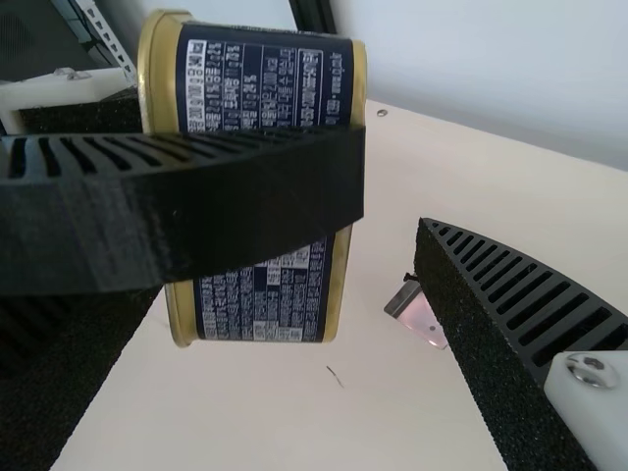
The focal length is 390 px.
camera to the spot at (91, 302) distance pls
Measure in centimetres.
Approx. 8.3 cm.
Can you tell how far the spot at (100, 181) is from the camera, in centimetres?
Approx. 6.2 cm.
Which would the camera see as farther away: the spot at (407, 22) or the spot at (165, 444)?
The spot at (407, 22).
